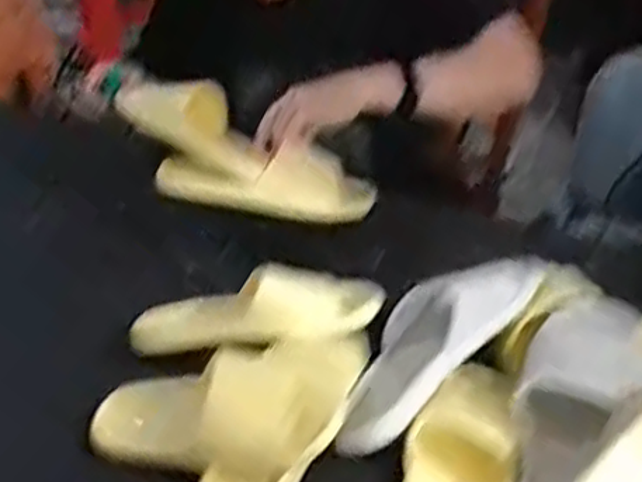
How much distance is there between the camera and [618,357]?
835 mm

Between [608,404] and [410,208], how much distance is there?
40.4 cm

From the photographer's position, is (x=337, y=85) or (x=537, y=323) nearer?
(x=537, y=323)

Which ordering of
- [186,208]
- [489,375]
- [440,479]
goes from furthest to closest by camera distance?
1. [186,208]
2. [489,375]
3. [440,479]

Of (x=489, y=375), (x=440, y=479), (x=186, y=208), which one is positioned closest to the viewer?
(x=440, y=479)

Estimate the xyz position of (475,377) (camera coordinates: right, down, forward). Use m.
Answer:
(0.147, 0.130, 0.826)

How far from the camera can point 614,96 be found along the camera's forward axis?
1.492 meters

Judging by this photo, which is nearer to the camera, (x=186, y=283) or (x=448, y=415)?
(x=448, y=415)

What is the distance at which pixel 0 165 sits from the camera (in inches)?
44.16

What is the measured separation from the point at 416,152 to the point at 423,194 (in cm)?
5.4

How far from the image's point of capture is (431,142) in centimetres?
108.6

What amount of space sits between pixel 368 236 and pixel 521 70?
10.96 inches

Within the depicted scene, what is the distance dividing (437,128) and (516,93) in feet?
0.379

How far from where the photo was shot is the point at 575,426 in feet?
2.491

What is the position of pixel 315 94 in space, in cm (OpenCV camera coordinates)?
(-0.8, -17.0, 103.3)

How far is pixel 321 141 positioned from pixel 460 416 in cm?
43.4

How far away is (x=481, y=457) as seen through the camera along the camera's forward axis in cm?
76.5

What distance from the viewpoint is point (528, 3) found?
1606 mm

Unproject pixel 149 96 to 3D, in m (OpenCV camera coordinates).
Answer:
(-0.216, -0.181, 1.088)

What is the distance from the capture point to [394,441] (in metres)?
0.778

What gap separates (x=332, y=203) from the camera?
0.990 meters

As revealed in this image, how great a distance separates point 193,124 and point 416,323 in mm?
356

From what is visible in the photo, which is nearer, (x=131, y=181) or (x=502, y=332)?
(x=502, y=332)
